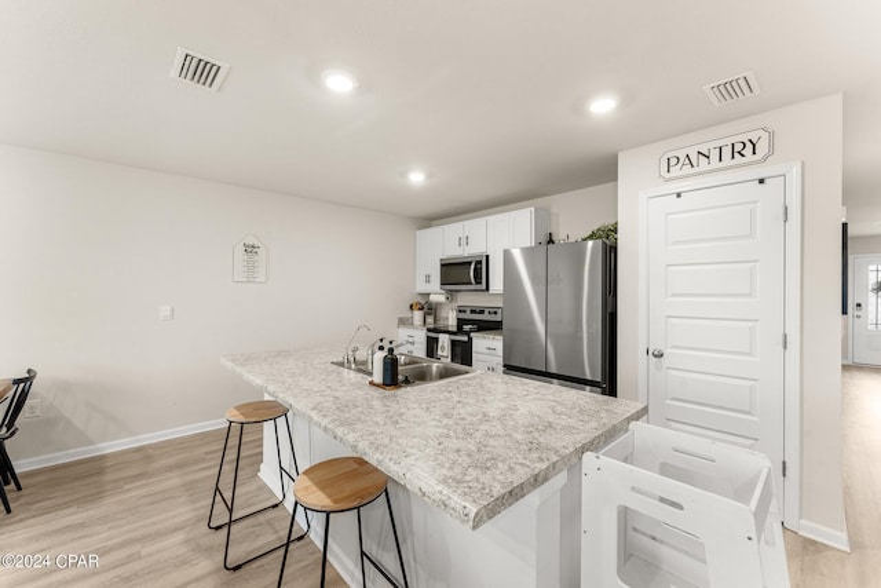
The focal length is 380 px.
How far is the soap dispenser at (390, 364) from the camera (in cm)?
178.7
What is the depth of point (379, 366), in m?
1.825
